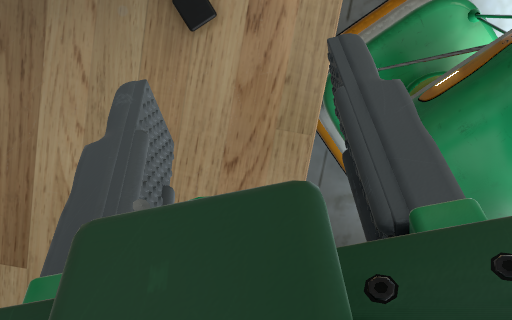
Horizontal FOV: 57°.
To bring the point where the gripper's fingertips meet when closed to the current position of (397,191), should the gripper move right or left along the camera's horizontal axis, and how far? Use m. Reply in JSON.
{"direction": "right", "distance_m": 0.032}

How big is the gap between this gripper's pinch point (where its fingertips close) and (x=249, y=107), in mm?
264

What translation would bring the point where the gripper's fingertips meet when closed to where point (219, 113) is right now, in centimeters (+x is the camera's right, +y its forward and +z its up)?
(-2.9, 26.4, 2.0)

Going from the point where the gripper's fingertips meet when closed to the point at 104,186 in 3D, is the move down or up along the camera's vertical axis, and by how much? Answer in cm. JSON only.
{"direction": "down", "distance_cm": 2.8}

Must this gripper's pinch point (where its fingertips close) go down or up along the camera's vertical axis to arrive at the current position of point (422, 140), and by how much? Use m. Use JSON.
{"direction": "down", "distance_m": 0.017}

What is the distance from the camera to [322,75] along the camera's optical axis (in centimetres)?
41.2

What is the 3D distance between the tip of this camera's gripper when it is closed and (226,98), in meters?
0.264

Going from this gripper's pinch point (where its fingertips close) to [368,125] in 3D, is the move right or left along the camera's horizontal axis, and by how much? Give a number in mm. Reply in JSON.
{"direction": "right", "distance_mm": 30}

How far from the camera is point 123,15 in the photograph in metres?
0.405

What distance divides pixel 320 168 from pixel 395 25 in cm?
48.5

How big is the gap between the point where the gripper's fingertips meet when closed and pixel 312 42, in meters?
0.267

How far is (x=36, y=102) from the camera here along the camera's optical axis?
16.62 inches

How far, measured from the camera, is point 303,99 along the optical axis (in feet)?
1.367

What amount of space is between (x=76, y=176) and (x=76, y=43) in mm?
329

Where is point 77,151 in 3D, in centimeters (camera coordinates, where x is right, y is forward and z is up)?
(-16.2, 43.1, 0.8)

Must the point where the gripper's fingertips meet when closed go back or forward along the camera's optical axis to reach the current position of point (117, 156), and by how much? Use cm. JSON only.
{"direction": "back", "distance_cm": 3.4}

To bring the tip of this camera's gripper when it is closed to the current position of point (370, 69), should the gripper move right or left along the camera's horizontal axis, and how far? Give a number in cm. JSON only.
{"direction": "right", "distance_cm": 3.4}

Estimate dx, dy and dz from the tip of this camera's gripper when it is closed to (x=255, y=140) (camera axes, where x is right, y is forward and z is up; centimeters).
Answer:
(0.3, 26.8, -0.4)

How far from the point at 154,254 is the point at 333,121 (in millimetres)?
1016

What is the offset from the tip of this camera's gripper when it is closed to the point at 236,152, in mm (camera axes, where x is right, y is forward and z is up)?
(-14, 271, -15)
